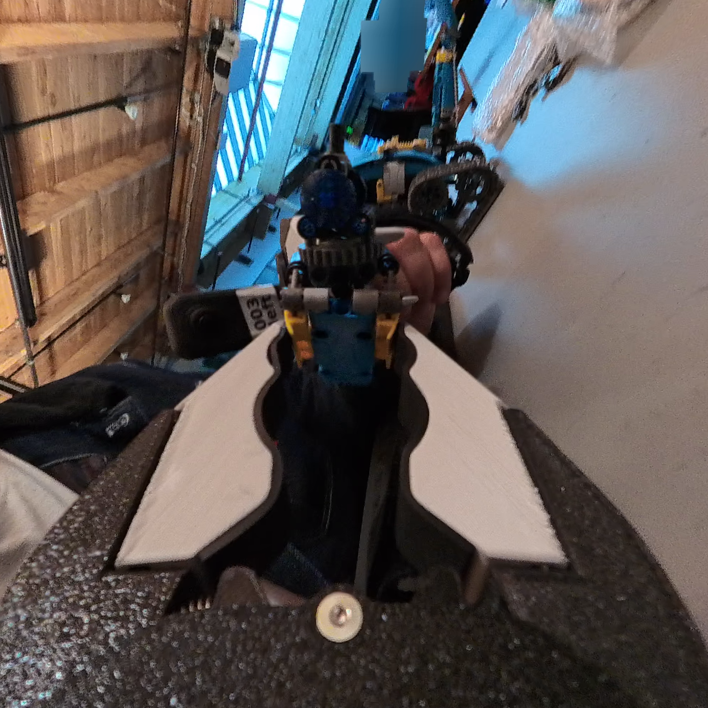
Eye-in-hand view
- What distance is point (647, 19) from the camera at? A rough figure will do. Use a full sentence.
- The estimated depth of point (647, 19) from the camera is 29 centimetres.
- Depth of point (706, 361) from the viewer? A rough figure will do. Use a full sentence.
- Point (706, 361) is at a depth of 14 centimetres.
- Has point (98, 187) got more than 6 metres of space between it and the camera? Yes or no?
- No.
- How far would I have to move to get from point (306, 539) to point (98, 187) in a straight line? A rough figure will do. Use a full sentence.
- The distance of point (306, 539) from point (98, 187) is about 455 centimetres.
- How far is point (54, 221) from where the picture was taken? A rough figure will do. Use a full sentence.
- Looking through the camera, point (54, 221) is about 335 centimetres away.
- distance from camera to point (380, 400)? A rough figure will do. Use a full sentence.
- The estimated depth of point (380, 400) from the camera is 38 centimetres.
